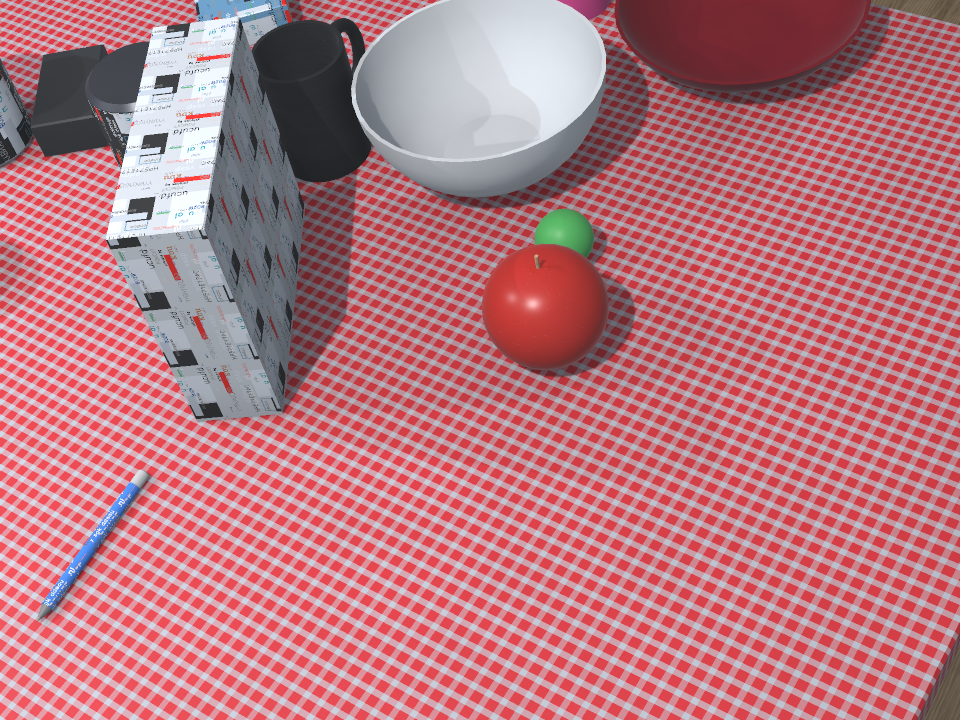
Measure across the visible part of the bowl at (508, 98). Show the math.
True span ≈ 17.6 cm
Edge pixels: (352, 98), (601, 98)
Apparent span = 601 - 352 = 249 px
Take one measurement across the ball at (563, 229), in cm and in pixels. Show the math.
True span ≈ 3.6 cm
Edge pixels: (539, 223), (593, 237)
Apparent span = √((593 - 539)² + (237 - 223)²) = 56 px
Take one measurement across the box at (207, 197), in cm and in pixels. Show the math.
True span ≈ 24.4 cm
Edge pixels: (186, 400), (227, 18)
Apparent span = √((227 - 186)² + (400 - 18)²) = 384 px
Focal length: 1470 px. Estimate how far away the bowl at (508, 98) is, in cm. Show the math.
Depth = focal length · true span / apparent span = 1470 · 17.6 / 249 = 103.9 cm
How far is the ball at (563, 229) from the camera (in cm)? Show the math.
Depth = focal length · true span / apparent span = 1470 · 3.6 / 56 = 94.5 cm
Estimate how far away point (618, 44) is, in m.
1.132
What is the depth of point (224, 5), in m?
1.192
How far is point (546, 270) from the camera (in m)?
0.896
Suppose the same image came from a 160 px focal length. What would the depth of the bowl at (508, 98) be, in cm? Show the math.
Depth = focal length · true span / apparent span = 160 · 17.6 / 249 = 11.3 cm
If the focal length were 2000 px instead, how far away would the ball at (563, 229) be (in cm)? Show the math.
Depth = focal length · true span / apparent span = 2000 · 3.6 / 56 = 128.6 cm
